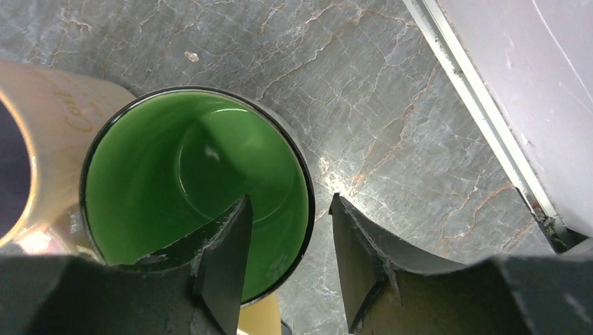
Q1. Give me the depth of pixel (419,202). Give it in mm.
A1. Roughly 247 mm.

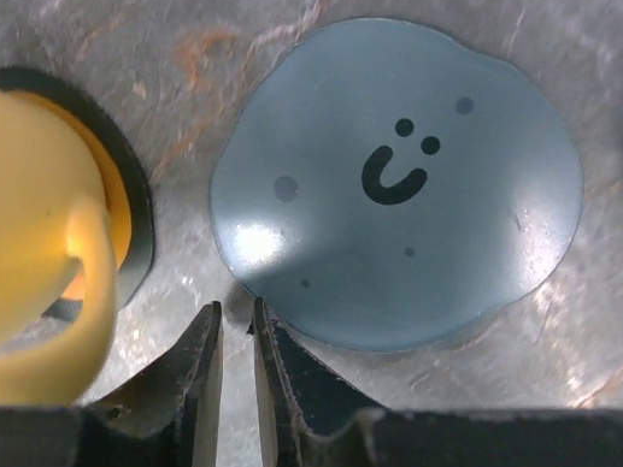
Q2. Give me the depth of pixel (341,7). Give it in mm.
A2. Roughly 128 mm.

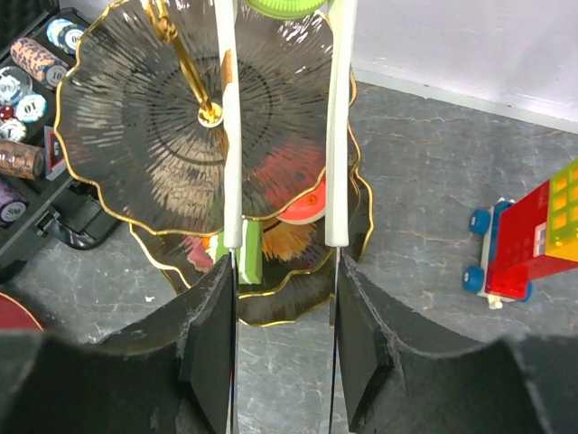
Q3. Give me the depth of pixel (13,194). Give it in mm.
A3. Roughly 445 mm.

